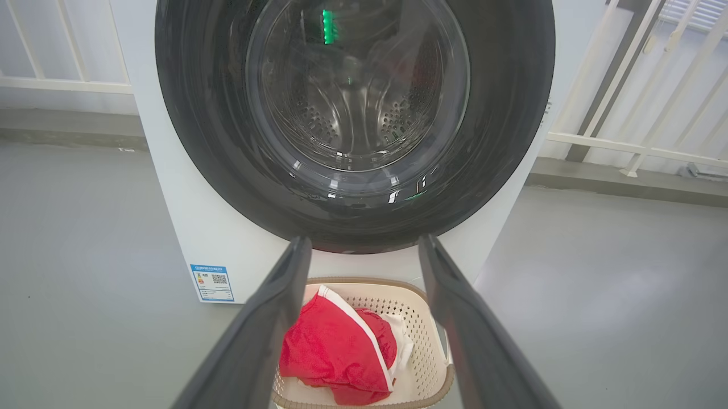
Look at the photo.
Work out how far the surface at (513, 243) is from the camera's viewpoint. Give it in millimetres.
The depth is 934 mm.
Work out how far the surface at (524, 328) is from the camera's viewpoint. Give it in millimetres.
The depth is 644 mm.
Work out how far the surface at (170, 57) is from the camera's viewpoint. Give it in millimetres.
The depth is 308 mm.
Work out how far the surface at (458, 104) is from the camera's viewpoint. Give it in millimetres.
The depth is 384 mm.
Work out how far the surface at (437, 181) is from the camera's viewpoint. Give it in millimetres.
The depth is 425 mm.
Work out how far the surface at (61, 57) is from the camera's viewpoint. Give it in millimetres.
The depth is 1015 mm.
